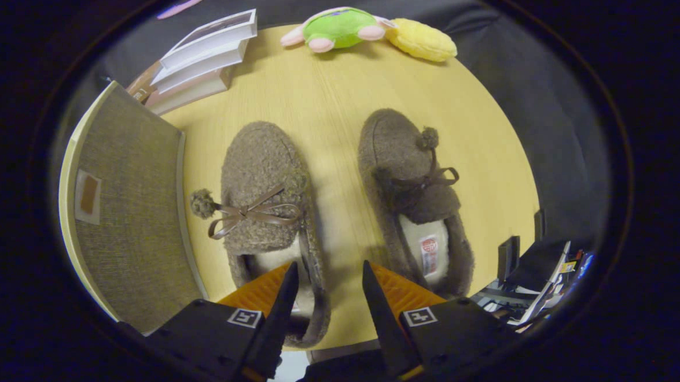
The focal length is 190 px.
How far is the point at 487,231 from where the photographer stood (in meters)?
0.208

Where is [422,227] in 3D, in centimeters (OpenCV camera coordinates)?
(7.0, 3.5, 14.9)

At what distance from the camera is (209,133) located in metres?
0.202

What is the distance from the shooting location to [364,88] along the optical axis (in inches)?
9.84

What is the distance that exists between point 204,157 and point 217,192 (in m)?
0.060

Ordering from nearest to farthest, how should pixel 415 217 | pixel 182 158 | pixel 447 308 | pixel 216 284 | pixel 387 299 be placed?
1. pixel 447 308
2. pixel 387 299
3. pixel 415 217
4. pixel 216 284
5. pixel 182 158

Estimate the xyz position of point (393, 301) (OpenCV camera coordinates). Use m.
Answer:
(0.030, 0.068, 0.083)

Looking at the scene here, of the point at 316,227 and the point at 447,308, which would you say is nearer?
the point at 447,308

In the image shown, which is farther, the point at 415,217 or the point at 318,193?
the point at 318,193

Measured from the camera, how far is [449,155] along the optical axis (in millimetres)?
234

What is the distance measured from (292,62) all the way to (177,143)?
0.795ft

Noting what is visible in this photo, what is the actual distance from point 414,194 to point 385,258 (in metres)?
0.096

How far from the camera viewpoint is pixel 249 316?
59 mm

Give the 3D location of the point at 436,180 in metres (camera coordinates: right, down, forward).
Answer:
(0.074, -0.010, 0.133)

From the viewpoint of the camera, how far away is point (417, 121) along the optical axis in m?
0.244

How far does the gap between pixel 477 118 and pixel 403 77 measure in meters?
0.170

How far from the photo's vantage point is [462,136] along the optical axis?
0.819ft

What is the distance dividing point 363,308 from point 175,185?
276 millimetres

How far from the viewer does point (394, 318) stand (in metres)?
0.065

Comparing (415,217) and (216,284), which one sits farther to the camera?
(216,284)

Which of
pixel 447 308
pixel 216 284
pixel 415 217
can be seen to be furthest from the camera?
pixel 216 284

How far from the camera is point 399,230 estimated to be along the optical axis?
5.58 inches

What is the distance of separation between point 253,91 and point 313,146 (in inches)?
5.90
